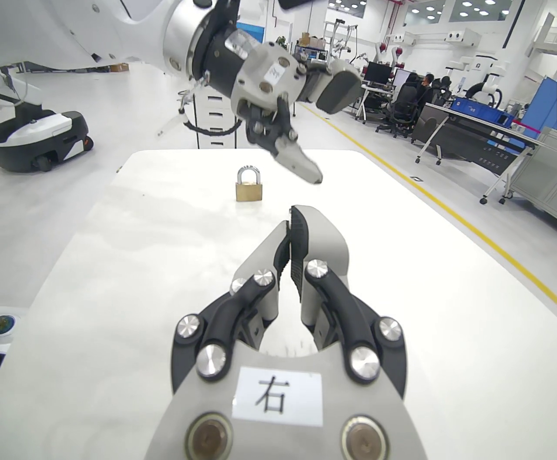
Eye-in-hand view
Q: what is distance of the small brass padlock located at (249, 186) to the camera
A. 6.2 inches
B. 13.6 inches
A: B
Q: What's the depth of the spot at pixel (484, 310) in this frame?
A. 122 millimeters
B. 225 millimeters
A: B
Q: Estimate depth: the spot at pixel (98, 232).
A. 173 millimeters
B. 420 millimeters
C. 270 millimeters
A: C
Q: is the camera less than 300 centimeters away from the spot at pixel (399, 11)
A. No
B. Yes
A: A
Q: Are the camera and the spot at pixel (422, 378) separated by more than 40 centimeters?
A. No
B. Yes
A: A
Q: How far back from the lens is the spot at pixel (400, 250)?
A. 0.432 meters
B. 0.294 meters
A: B
